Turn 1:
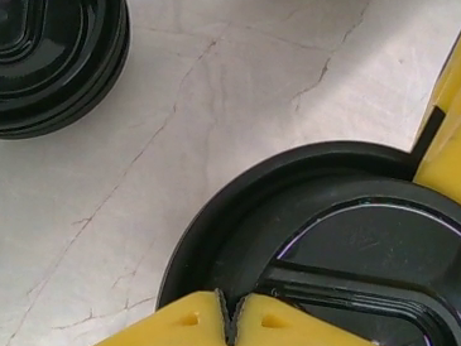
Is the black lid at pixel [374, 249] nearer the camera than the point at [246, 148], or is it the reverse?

The black lid at pixel [374, 249]

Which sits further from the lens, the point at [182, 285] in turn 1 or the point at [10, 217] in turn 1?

The point at [10, 217] in turn 1

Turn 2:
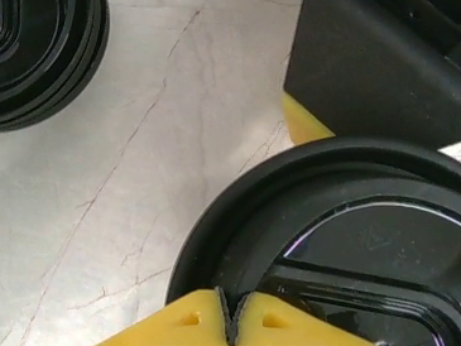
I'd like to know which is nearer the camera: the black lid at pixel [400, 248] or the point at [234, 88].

The black lid at pixel [400, 248]

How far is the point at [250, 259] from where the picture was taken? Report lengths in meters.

0.09 meters

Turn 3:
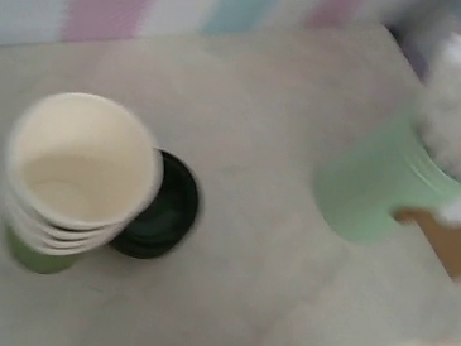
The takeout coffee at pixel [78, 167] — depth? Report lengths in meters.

0.37 meters

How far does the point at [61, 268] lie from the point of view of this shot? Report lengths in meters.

0.39 meters

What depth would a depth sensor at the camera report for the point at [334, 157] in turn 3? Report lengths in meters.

0.62 meters

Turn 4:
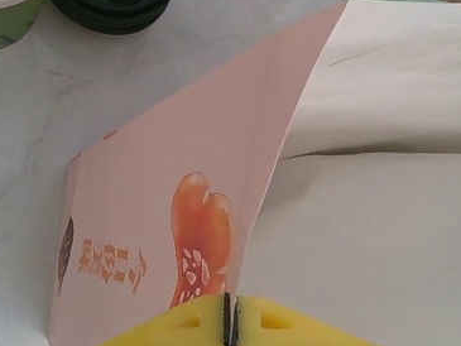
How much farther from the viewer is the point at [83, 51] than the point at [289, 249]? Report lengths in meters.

0.07 meters

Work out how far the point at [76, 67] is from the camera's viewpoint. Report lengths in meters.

0.33 meters

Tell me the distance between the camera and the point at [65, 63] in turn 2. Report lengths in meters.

0.17 meters

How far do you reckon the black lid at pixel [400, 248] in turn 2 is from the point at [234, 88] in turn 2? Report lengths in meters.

0.14 meters

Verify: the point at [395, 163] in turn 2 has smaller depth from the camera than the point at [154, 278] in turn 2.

Yes

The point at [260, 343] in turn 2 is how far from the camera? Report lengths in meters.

0.07 meters

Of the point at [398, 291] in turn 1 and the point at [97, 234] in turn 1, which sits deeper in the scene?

The point at [97, 234] in turn 1

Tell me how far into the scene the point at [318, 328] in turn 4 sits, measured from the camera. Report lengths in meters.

0.08 meters

